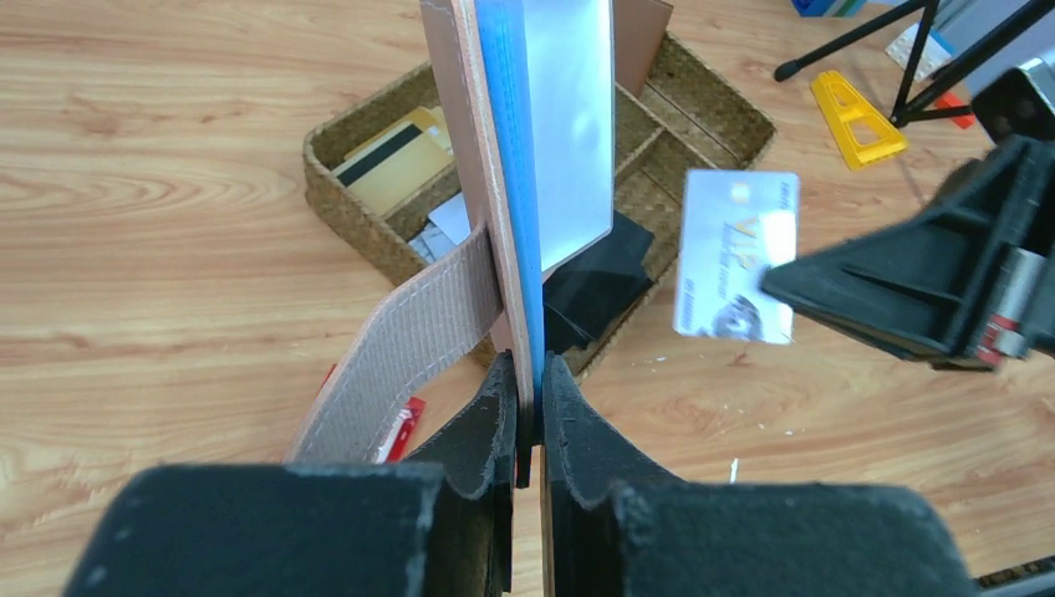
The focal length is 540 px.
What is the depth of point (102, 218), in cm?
36.9
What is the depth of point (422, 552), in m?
0.031
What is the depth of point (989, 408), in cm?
51.9
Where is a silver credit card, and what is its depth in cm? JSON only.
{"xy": [735, 255], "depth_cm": 26.5}
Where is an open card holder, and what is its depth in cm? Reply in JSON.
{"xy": [567, 126], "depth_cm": 18.0}
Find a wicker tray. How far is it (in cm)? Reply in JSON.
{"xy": [341, 205], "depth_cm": 37.1}
